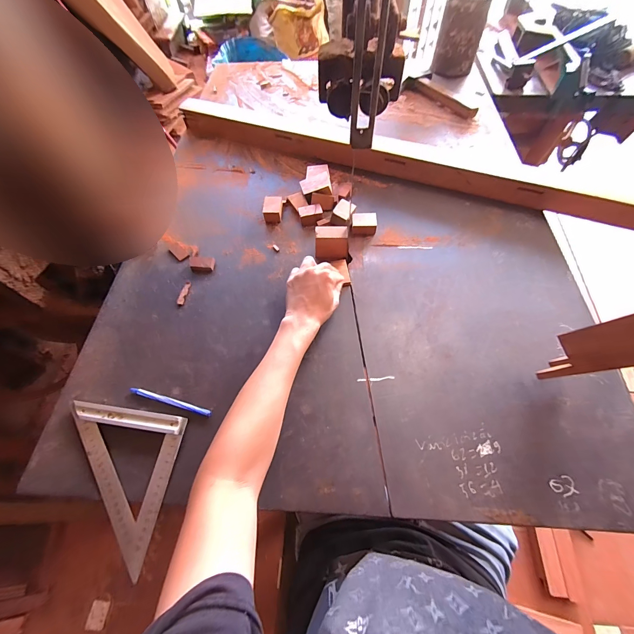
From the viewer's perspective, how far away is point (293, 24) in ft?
5.86

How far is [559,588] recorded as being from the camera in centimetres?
92.4

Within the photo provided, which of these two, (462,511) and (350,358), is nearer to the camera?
(462,511)

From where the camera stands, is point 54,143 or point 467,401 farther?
point 54,143

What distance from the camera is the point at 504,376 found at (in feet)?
1.52

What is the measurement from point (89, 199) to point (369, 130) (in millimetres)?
874

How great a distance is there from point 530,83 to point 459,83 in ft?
0.76

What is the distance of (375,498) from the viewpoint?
39.5cm

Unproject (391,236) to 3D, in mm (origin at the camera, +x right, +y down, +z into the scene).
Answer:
(152, -166, 619)

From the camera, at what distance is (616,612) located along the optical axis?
0.92 metres

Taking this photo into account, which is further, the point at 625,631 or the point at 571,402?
the point at 625,631

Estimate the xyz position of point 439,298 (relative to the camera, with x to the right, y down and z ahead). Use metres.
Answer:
(0.219, -0.032, 0.541)

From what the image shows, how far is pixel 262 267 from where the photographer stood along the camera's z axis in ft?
1.94

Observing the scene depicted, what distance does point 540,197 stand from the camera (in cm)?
60.5

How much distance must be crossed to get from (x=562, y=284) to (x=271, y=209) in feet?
1.86

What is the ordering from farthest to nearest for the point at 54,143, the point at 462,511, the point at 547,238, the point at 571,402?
the point at 54,143 → the point at 547,238 → the point at 571,402 → the point at 462,511

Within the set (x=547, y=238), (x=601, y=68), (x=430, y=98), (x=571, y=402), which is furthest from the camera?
(x=601, y=68)

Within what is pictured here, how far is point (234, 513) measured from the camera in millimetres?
295

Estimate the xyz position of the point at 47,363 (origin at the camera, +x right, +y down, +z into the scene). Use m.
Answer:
(-1.078, 0.187, 1.206)

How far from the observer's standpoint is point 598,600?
3.053 feet

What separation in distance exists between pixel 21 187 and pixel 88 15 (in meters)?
1.23

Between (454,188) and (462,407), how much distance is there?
48.4cm

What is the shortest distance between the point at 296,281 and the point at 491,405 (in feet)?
1.14
